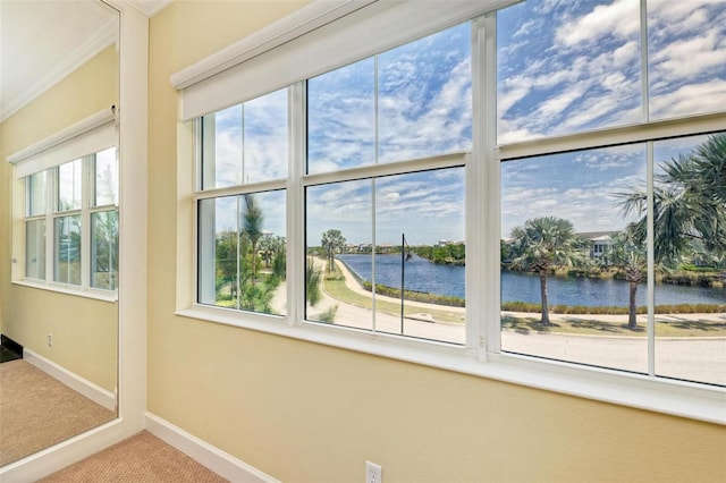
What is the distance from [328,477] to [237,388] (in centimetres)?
67

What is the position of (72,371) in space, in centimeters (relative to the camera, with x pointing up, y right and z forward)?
(-84, -187, 217)

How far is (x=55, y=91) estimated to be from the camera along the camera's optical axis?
2002mm

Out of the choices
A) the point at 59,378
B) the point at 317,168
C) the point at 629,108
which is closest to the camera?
the point at 629,108

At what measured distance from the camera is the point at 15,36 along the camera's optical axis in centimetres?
184

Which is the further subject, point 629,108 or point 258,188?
point 258,188

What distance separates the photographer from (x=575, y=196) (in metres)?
1.10

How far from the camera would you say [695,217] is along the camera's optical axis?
3.09ft

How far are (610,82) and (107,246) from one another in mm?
2752

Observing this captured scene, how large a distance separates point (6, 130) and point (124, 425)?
1870mm

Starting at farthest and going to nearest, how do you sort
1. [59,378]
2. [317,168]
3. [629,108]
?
[59,378], [317,168], [629,108]

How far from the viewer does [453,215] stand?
131 centimetres

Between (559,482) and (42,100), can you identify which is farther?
(42,100)

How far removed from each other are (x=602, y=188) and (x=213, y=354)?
2.00 m

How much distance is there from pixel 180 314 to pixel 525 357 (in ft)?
6.29

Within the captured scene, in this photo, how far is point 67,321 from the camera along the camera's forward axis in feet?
6.99

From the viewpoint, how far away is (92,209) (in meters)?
2.18

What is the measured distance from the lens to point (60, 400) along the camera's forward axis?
206 cm

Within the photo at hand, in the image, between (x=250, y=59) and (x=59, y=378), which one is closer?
(x=250, y=59)

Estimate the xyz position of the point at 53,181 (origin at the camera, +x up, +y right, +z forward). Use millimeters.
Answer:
(359, -1865, 2029)

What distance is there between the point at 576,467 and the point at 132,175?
2691 millimetres

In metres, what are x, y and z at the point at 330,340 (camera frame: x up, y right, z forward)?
(-0.44, -0.14, 1.50)

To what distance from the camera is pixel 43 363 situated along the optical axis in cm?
204
